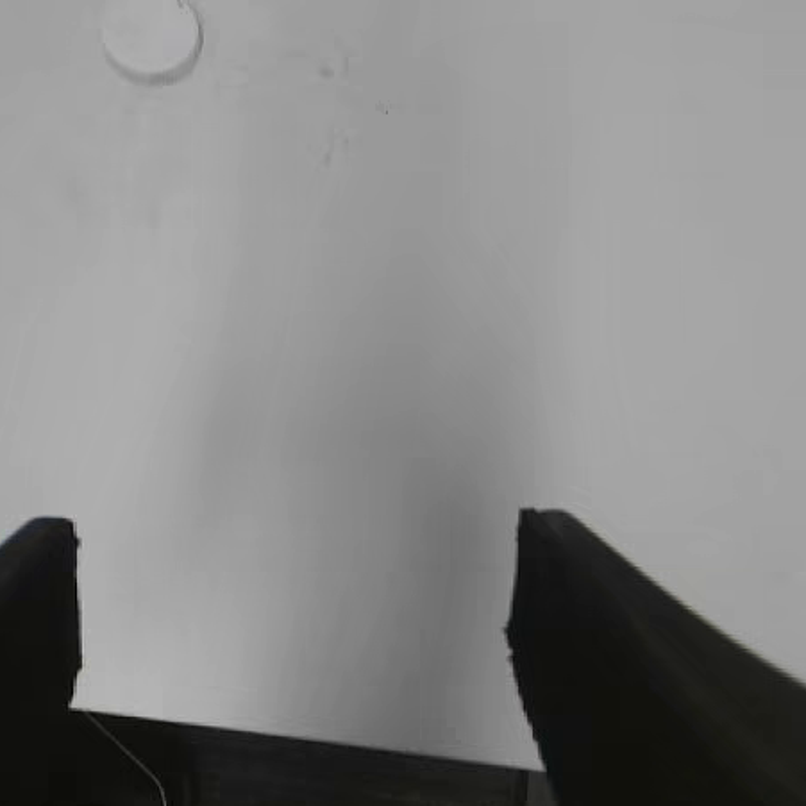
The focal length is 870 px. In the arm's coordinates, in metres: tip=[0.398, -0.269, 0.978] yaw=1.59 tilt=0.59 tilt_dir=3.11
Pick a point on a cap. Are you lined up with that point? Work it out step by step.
Cap: pixel (152, 36)
Spot straight below the gripper: (274, 553)
Gap right in the image ≈ -0.048 m
Gap up in the image ≈ 0.206 m
Image right, in the arm's axes = (cos(yaw), sin(yaw)) = (cos(1.59), sin(1.59)) = (-0.019, 1.000)
Image up, in the arm's axes = (-sin(yaw), cos(yaw)) = (-1.000, -0.019)
Move = gap right × image right + gap up × image up = -0.048 × (-0.019, 1.000) + 0.206 × (-1.000, -0.019) = (-0.205, -0.052) m
Goal = tip + move = (0.398, -0.269) + (-0.205, -0.052) = (0.193, -0.321) m
Distance to move = √((-0.205)² + (-0.052)²) = 0.211 m
Lined up (within 0.02 m)? 0.211 ≥ 0.02, so no
